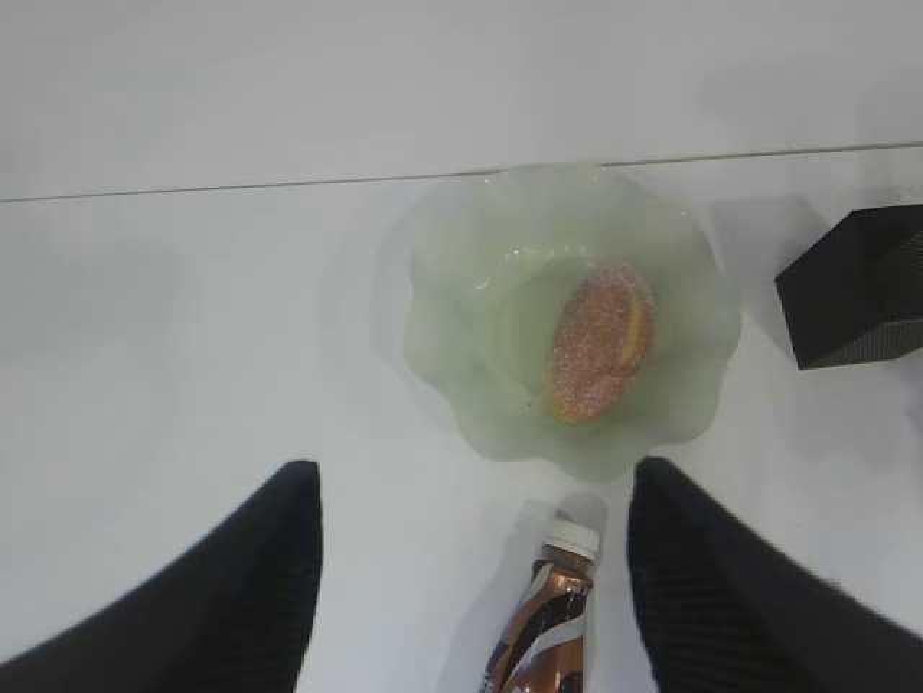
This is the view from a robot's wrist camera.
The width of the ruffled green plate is 21.3 centimetres.
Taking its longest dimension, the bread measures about 11.3 centimetres.
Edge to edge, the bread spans 5.8 centimetres.
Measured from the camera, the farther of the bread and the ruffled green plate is the ruffled green plate.
